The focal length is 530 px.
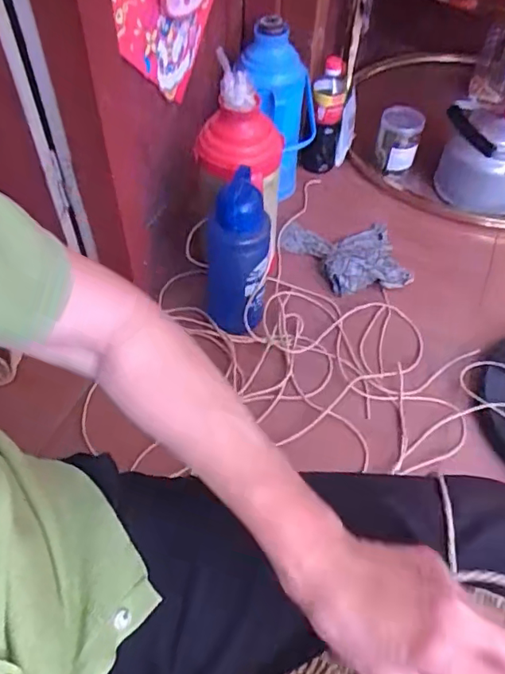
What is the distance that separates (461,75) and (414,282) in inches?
30.50

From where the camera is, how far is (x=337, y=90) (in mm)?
1121

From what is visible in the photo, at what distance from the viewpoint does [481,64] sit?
4.734ft

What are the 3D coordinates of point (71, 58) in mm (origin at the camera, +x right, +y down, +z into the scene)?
(-216, -331, 621)

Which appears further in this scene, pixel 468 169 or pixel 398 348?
pixel 468 169

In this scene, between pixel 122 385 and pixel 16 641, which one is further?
pixel 122 385

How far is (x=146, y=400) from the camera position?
1.172 feet

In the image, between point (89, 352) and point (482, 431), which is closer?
point (89, 352)

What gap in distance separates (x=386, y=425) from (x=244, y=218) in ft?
1.42

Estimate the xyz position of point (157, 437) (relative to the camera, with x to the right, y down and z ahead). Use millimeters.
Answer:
(-65, 68, 366)

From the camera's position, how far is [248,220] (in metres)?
0.81

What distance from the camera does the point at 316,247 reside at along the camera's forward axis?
1.14 meters

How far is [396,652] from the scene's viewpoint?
29.6 centimetres

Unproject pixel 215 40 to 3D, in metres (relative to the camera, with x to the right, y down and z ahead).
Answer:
(-0.069, -0.562, 0.989)

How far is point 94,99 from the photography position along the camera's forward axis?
2.161 ft

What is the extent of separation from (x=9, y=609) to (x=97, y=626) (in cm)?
7.7

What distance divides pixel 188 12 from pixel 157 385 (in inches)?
29.33

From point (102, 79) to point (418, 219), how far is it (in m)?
0.78

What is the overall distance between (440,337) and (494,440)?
1.073 ft

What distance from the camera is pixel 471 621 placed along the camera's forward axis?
302mm

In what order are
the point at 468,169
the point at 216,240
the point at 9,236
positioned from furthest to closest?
the point at 468,169 → the point at 216,240 → the point at 9,236

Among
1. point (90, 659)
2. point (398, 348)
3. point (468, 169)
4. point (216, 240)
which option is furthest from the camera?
point (468, 169)

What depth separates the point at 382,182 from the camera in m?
1.23
